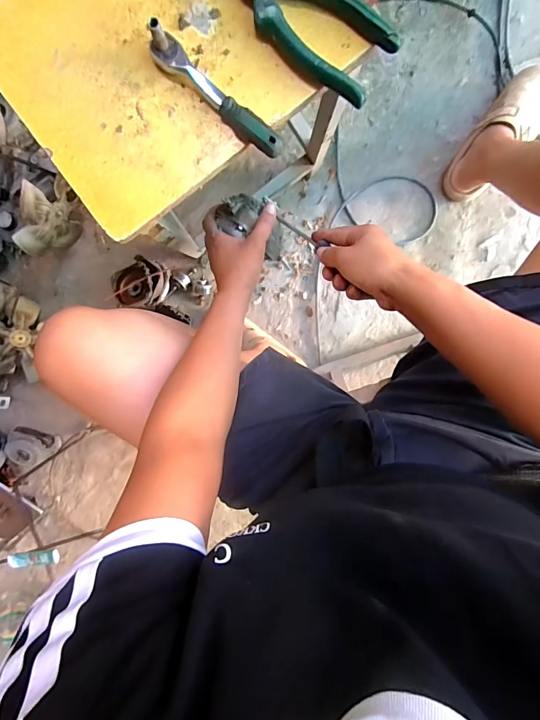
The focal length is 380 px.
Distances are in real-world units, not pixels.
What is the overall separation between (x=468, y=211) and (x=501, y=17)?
338 millimetres

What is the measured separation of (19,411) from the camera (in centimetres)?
90.0

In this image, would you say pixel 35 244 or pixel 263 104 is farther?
pixel 35 244

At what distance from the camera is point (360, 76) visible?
2.432ft

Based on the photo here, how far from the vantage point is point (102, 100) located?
367 mm

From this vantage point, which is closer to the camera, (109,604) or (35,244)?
(109,604)

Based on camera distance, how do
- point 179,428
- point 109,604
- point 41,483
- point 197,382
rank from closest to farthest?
1. point 109,604
2. point 179,428
3. point 197,382
4. point 41,483

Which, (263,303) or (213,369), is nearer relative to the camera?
(213,369)

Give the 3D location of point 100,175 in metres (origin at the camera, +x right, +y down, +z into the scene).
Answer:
(-0.170, -0.184, 0.381)

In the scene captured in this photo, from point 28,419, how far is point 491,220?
1.119 meters

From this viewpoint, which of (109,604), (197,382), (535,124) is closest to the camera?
(109,604)

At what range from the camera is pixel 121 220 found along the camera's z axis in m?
0.388

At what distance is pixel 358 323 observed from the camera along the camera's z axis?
0.815 meters

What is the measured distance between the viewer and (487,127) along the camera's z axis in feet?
2.189

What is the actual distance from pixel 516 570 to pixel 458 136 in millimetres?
829

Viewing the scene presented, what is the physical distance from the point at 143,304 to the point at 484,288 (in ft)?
1.962

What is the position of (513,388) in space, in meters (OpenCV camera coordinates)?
(0.194, 0.023, 0.302)

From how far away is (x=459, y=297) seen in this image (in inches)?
12.79

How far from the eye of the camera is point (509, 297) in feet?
1.349

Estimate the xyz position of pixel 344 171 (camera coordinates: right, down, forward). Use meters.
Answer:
(0.152, -0.384, 0.776)

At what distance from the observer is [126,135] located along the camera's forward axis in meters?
0.374

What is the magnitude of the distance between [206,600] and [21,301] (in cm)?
83.2

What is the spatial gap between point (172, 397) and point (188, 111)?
0.279m
